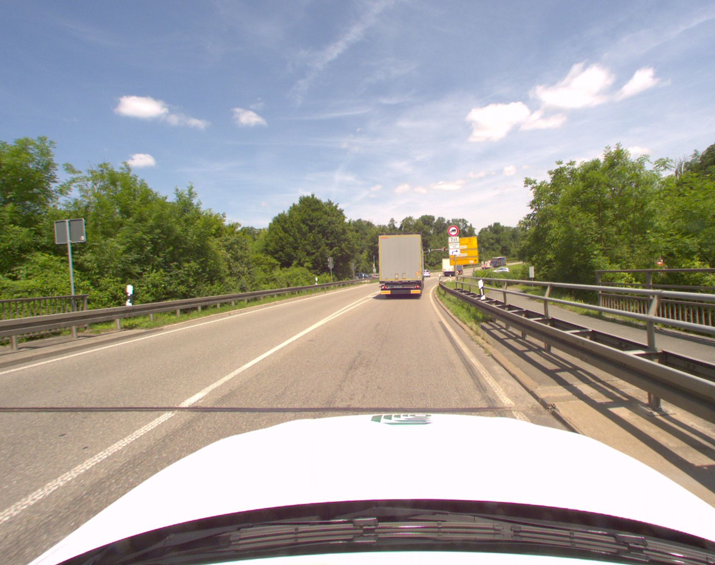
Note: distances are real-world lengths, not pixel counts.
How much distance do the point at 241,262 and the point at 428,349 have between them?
19.9 meters

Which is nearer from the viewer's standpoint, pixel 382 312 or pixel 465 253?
pixel 382 312

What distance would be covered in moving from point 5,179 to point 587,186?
19288mm

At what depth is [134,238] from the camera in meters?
15.6

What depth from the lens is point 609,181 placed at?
12861 millimetres

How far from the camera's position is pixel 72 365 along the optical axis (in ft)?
22.9

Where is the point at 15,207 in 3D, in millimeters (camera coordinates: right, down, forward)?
(-10355, -2266, 12516)

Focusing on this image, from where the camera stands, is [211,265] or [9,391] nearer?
[9,391]

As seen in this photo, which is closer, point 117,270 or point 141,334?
point 141,334

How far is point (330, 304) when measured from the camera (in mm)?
19164

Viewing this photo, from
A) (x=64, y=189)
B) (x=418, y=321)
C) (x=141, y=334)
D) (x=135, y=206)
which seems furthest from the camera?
(x=135, y=206)

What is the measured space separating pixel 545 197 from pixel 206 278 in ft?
61.3

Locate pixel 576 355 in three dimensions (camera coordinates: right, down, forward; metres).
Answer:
(2.71, 0.89, 4.33)

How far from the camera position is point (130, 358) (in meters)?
7.49

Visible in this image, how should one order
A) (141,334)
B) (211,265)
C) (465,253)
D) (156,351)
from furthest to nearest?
(465,253) → (211,265) → (141,334) → (156,351)

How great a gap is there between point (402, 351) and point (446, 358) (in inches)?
37.9

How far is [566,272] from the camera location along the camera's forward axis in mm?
16695

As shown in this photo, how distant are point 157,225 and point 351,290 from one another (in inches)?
749

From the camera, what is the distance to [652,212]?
11461 millimetres

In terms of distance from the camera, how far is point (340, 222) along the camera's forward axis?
47.6 meters

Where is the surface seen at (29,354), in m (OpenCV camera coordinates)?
(-6.07, 1.32, 7.70)

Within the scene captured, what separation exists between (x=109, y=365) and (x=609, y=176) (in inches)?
630

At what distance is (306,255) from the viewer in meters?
40.8
